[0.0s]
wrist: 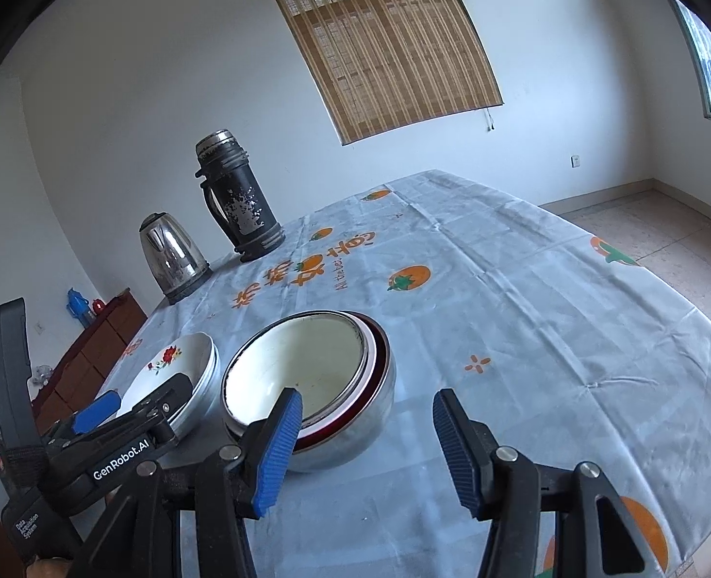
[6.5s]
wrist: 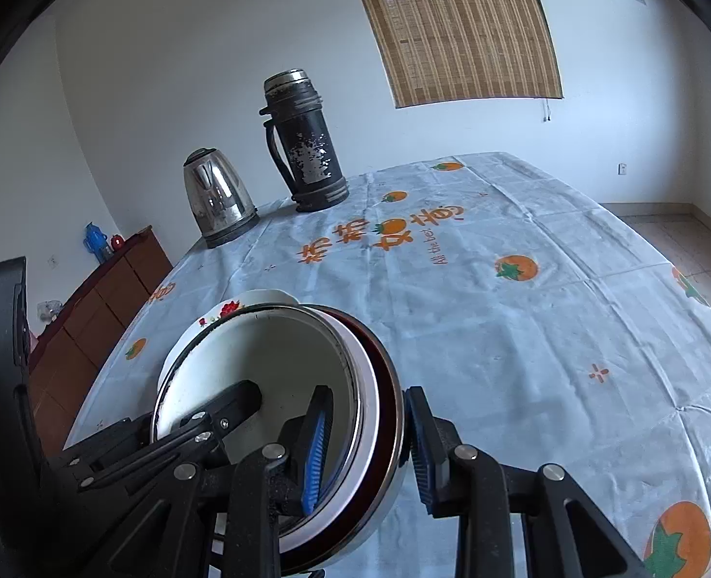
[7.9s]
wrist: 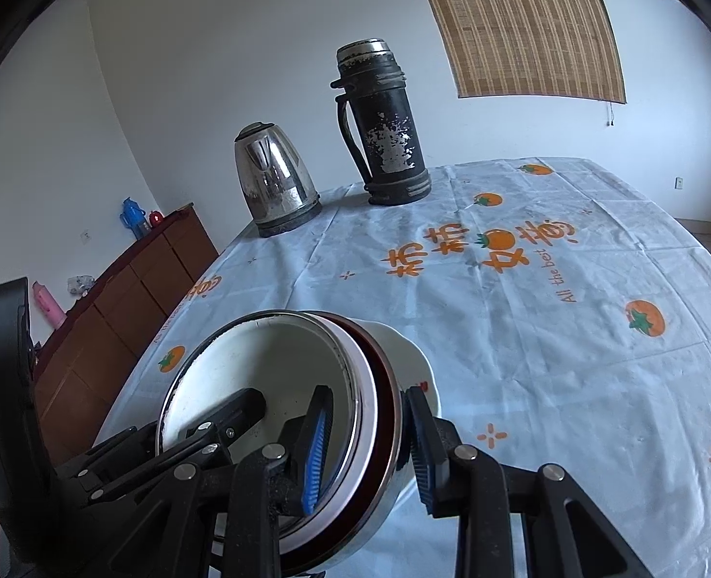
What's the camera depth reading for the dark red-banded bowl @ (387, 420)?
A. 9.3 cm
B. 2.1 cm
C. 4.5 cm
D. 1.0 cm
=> A. 9.3 cm
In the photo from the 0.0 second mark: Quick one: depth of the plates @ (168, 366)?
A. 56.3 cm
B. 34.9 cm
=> B. 34.9 cm
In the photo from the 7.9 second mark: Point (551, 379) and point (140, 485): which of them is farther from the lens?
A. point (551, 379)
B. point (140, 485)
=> A. point (551, 379)
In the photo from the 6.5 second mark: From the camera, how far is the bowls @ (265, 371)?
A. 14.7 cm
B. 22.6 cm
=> A. 14.7 cm
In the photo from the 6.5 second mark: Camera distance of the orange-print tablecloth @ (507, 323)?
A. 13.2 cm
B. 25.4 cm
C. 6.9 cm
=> B. 25.4 cm
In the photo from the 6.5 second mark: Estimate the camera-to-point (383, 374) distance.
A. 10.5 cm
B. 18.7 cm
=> A. 10.5 cm
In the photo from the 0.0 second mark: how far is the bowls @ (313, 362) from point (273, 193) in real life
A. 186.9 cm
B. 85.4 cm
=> A. 186.9 cm
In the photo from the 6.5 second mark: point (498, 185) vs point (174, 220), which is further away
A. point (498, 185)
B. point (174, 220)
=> B. point (174, 220)
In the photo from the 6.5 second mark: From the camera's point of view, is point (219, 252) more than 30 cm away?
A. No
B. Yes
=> B. Yes
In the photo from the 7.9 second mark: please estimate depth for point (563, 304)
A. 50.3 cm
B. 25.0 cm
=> B. 25.0 cm
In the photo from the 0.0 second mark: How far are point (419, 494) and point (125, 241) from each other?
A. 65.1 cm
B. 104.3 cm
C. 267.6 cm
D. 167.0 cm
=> C. 267.6 cm
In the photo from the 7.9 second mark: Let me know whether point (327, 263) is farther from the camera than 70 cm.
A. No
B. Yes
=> A. No
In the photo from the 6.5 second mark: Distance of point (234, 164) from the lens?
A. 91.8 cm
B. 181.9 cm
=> B. 181.9 cm
